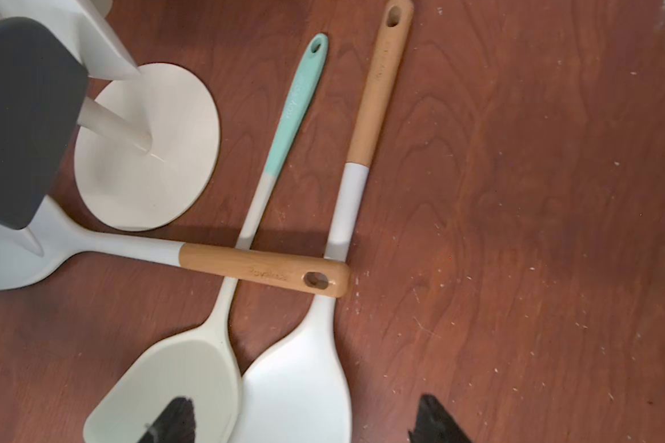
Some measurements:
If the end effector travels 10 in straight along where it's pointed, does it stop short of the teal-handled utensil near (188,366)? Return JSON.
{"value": false}

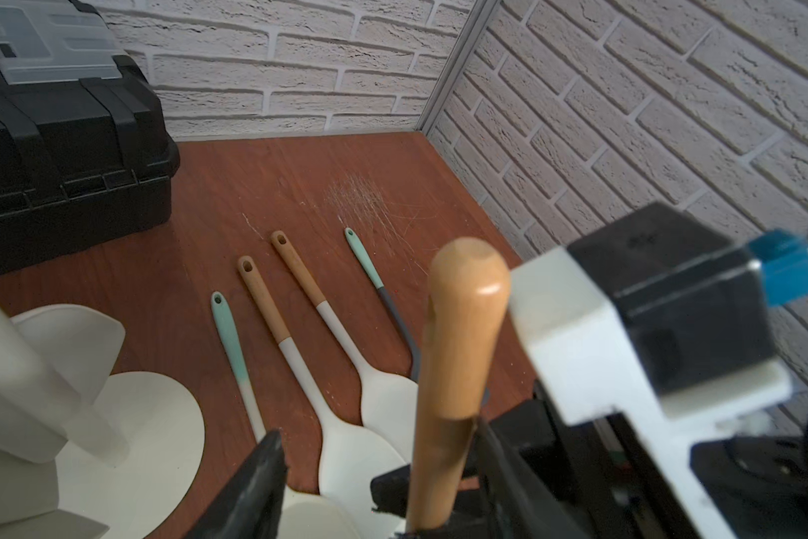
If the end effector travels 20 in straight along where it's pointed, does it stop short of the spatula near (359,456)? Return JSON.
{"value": false}

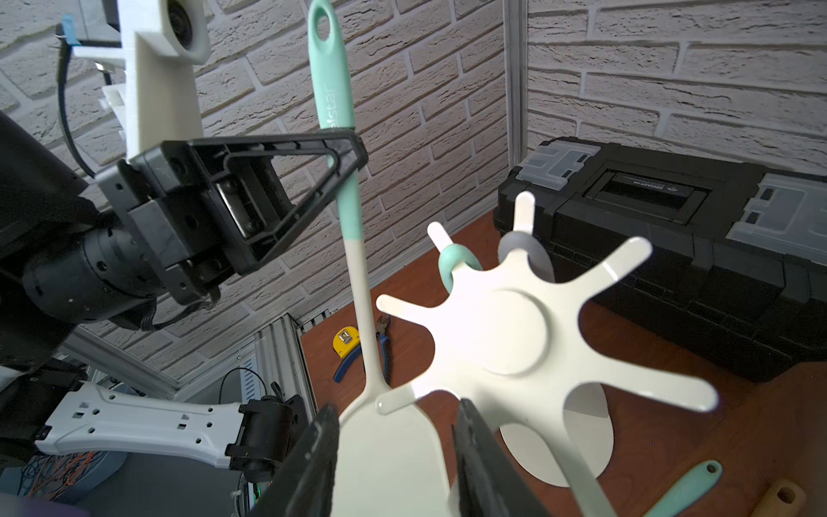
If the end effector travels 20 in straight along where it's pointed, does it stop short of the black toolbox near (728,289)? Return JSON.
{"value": false}

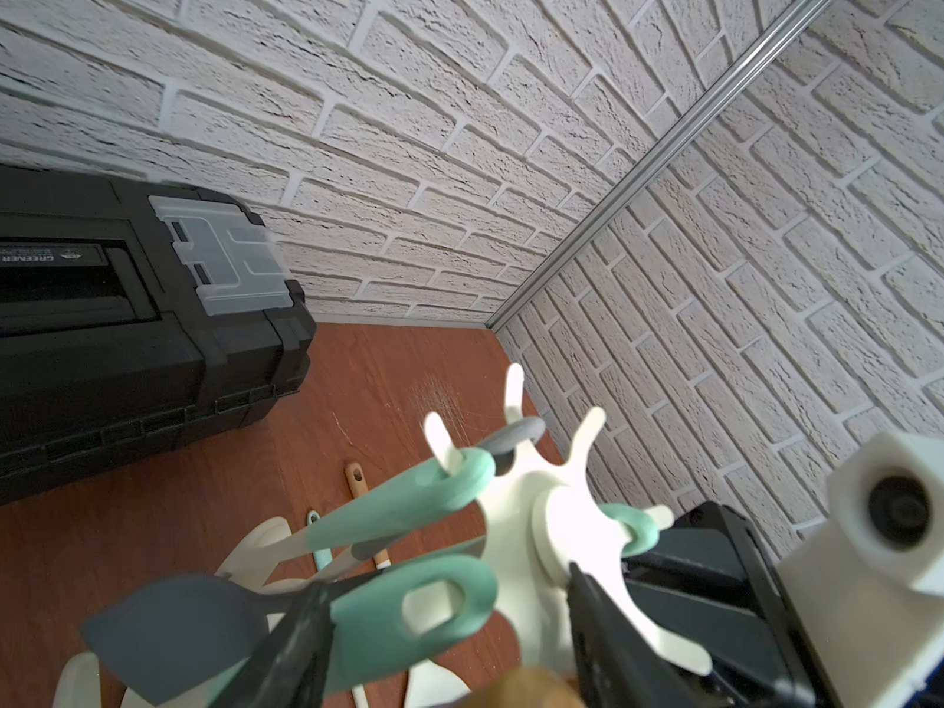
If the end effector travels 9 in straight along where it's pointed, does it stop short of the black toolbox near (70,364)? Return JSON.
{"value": false}

